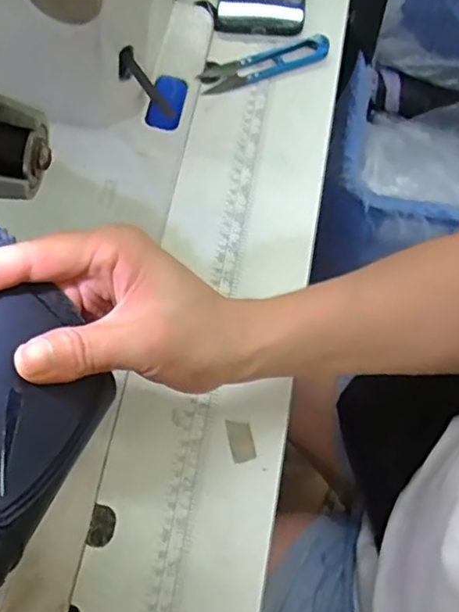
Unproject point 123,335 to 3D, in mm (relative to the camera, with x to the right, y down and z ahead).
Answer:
(-43, 12, 237)

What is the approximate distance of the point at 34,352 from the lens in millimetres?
226

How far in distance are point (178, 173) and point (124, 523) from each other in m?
0.26

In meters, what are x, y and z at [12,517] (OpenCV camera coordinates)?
(-0.078, 0.076, 0.210)

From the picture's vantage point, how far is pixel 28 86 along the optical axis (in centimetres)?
43.4

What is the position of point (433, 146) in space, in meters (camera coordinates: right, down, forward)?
(0.327, -0.257, 0.966)

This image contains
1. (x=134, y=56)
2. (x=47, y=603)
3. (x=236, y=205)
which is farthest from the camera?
(x=236, y=205)

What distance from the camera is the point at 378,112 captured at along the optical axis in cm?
99.4

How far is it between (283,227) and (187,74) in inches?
6.51

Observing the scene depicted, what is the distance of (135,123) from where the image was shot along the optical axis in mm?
478

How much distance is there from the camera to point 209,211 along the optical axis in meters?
0.46

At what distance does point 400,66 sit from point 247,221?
0.65m

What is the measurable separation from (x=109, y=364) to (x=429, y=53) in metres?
0.89

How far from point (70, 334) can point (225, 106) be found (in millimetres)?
326

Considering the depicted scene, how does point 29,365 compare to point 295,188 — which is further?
point 295,188

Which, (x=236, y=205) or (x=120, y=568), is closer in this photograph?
(x=120, y=568)

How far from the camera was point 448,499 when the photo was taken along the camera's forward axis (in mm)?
314

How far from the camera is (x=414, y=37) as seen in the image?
92.1 centimetres

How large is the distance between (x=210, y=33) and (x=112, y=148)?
15.6 centimetres

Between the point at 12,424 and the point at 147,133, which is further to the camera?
the point at 147,133

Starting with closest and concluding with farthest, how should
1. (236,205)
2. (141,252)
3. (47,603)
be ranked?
(141,252) < (47,603) < (236,205)

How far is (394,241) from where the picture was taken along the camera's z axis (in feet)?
2.23

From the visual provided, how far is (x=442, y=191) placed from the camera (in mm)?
912
